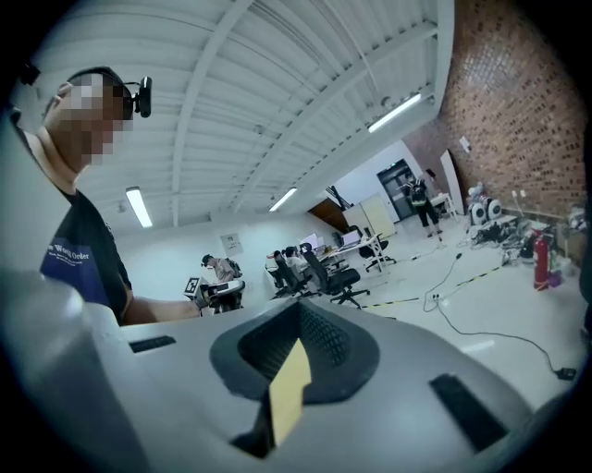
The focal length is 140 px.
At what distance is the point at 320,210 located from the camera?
608.7 cm

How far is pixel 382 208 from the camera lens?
190.87 inches

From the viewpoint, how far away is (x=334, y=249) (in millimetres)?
3110

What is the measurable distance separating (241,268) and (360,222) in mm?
4747

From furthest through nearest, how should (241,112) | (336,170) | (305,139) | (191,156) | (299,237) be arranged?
(299,237), (336,170), (305,139), (191,156), (241,112)

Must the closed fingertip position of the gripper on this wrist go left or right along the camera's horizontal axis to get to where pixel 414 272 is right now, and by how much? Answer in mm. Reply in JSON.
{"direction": "right", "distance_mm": 1747}

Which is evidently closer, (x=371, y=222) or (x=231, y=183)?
(x=231, y=183)

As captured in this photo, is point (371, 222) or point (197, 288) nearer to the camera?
point (197, 288)

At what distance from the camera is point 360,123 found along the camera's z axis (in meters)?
2.262

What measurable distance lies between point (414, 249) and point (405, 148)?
638.0 centimetres

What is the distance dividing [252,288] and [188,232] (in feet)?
6.856

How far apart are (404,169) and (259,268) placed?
8.179 m

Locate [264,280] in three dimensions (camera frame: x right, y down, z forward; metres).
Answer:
(-0.919, 1.288, 3.590)

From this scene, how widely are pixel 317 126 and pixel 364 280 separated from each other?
2922 mm

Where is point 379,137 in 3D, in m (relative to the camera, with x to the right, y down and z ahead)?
(1.894, -2.226, 2.598)

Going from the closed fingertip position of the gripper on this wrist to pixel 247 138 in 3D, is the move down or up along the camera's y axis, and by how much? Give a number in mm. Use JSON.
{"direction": "up", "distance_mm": 1467}

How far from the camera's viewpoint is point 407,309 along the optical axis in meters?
1.141

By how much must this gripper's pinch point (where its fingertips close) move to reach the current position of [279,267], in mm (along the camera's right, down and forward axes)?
(-336, 597, 2439)

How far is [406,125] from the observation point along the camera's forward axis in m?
2.171

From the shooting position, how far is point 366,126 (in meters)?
2.394

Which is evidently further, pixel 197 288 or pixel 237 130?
pixel 237 130

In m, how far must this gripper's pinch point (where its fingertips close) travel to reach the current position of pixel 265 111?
2.168

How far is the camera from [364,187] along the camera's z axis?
7059 millimetres

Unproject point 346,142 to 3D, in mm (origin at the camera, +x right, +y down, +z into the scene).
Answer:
(1096, -2053, 2764)

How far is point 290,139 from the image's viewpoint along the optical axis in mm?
1952

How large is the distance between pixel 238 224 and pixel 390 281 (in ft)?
12.274

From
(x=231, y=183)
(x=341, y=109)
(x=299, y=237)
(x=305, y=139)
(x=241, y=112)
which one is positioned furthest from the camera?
(x=299, y=237)
